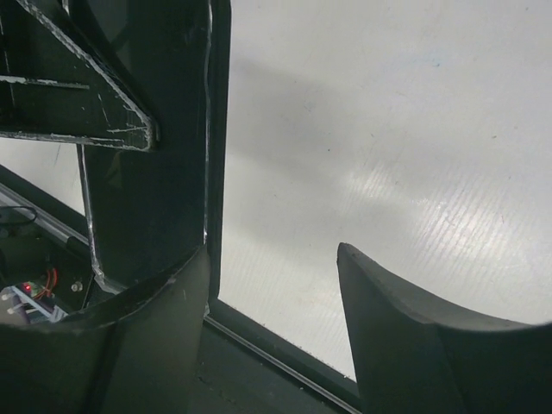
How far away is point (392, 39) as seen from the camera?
301 millimetres

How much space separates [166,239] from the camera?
15.5 centimetres

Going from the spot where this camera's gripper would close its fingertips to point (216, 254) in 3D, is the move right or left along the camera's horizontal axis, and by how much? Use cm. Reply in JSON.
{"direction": "left", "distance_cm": 2.6}

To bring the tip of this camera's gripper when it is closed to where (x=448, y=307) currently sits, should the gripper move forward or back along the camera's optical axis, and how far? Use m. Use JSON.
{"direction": "back", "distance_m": 0.070}

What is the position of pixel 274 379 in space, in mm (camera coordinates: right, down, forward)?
(-3, 182, 363)

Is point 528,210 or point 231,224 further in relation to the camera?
point 231,224

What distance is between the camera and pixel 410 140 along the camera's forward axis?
303 mm

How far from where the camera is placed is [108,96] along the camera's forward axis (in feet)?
0.453

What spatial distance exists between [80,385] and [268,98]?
32.5cm

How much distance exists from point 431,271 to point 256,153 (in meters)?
0.205

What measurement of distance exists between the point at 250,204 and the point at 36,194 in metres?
0.335

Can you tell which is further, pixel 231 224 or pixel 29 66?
pixel 231 224

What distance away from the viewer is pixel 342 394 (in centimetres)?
34.2

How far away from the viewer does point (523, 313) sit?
28.4cm

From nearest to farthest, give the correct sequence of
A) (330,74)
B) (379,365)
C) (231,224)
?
(379,365)
(330,74)
(231,224)

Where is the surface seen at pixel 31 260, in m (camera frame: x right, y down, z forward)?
(-0.314, 0.062, 0.425)

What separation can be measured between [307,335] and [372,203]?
15.3 centimetres

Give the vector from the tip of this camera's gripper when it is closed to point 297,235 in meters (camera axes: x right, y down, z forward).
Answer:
(0.022, 0.007, 0.197)

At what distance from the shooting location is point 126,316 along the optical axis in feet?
0.238

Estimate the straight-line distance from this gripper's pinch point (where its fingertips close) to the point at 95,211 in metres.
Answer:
0.092

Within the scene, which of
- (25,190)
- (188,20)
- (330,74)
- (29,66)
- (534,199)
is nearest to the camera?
(188,20)

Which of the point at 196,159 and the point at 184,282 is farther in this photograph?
the point at 196,159

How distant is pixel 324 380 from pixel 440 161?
0.804ft

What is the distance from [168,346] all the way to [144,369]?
15mm

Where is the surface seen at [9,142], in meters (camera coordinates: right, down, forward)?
(-0.393, -0.101, 0.490)

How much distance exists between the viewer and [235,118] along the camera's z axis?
360 millimetres

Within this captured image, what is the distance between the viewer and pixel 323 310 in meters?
0.344
